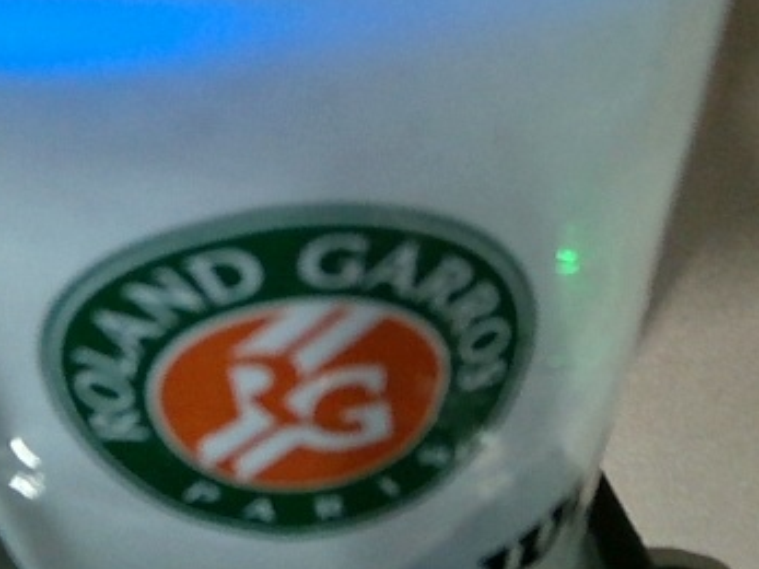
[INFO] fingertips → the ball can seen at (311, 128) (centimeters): 10.8
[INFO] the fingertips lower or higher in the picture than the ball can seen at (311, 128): lower
